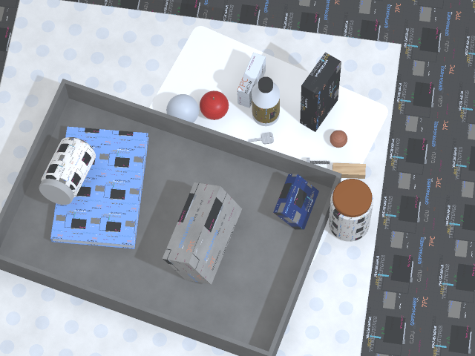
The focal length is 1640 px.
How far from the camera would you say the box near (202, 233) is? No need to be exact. 10 feet
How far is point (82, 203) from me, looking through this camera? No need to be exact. 11 feet
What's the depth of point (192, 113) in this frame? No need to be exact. 11 feet
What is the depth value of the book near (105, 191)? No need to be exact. 11 feet
